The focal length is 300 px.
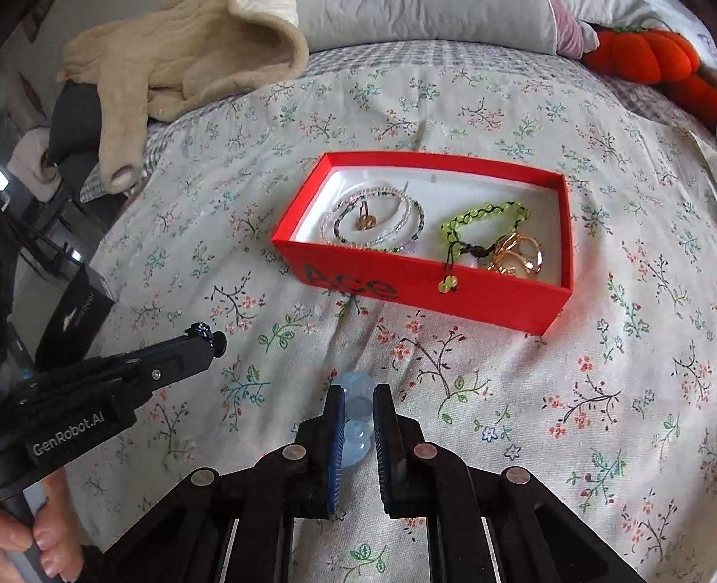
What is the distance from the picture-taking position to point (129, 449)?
0.599 ft

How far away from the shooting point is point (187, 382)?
0.212 m

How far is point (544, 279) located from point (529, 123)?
27.2 centimetres

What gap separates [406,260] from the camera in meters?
0.151

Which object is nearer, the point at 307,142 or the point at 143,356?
the point at 143,356

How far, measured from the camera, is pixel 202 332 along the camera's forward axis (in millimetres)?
154

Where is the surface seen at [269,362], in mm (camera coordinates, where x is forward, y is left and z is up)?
(204, 63, -50)

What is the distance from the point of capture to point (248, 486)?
0.186 ft

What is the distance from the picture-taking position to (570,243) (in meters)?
0.129

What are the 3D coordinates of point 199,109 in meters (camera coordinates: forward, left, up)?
(0.524, 0.357, 0.423)

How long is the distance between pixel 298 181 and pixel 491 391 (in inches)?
10.66

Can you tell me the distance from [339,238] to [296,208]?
0.039 meters

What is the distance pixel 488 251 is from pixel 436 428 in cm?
10.3

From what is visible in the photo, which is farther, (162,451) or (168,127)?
(168,127)

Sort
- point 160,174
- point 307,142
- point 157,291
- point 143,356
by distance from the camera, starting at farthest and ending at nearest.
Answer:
point 160,174 > point 307,142 > point 157,291 > point 143,356

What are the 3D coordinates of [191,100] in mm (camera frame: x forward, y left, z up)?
(552, 409, 486)

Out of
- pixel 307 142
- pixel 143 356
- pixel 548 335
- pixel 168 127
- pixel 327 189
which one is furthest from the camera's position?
pixel 168 127

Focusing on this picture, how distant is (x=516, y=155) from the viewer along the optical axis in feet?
0.871

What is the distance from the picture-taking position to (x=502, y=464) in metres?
0.131

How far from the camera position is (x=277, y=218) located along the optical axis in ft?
0.892

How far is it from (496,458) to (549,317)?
84 mm

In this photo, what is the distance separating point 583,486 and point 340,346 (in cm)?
18.4

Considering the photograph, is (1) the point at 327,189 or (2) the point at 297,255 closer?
(2) the point at 297,255
